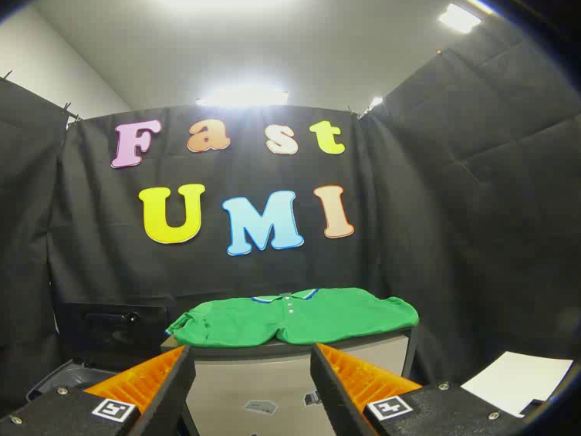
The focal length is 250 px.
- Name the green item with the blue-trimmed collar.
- A green collared shirt
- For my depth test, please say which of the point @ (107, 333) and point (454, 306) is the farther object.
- Point (454, 306).
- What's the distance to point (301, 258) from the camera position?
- 114.3 cm.
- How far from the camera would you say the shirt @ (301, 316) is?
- 39.2 cm.
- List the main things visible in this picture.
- A green garment on a light-coloured box-like surface, colourful letters on black curtains, a white sheet, ceiling lights and a gripper with orange fingers.
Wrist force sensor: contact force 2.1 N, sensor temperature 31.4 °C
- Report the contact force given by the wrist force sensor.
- 2.1 N
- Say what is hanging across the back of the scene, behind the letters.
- It is a black curtain or cloth backdrop.
